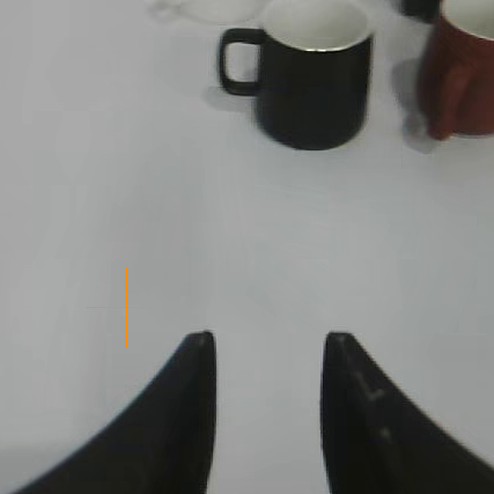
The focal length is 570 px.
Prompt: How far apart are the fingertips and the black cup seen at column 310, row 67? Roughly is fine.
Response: 0.30 m

